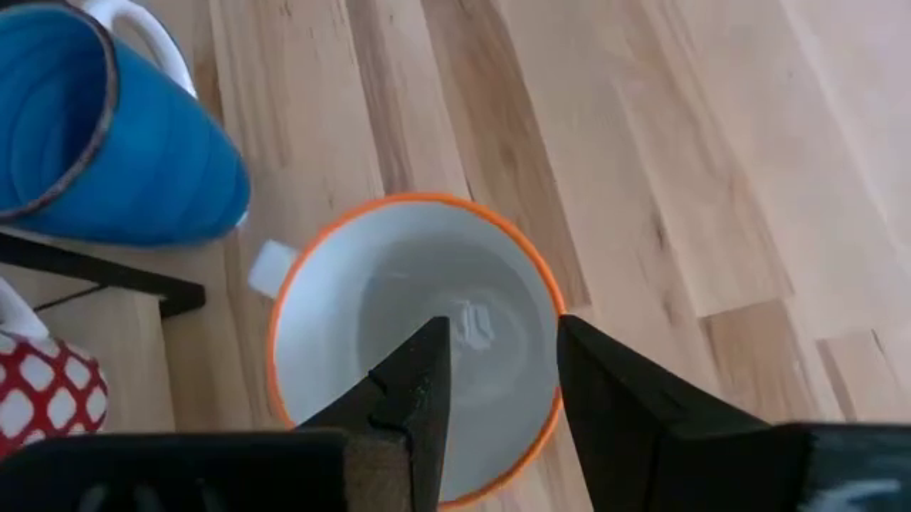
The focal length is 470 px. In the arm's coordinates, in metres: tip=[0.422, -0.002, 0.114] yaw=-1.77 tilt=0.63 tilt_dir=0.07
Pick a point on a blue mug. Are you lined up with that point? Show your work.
Blue mug: at (100, 135)
Going straight down, the gripper lands at: (534, 354)
Offset right in the picture ≈ -0.142 m
Offset up in the picture ≈ 0.071 m
Picture right, in the arm's axes = (cos(yaw), sin(yaw)) = (cos(-1.77), sin(-1.77)) = (-0.198, -0.980)
Picture up, in the arm's axes = (-sin(yaw), cos(yaw)) = (0.980, -0.198)
Move = offset right × picture right + offset up × picture up = -0.142 × (-0.198, -0.980) + 0.071 × (0.980, -0.198) = (0.098, 0.125) m
Target = tip + move = (0.422, -0.002) + (0.098, 0.125) = (0.520, 0.123) m
Length of the move = √(0.098² + 0.125²) = 0.159 m
Lined up (within 0.02 m)? 0.159 ≥ 0.02, so no
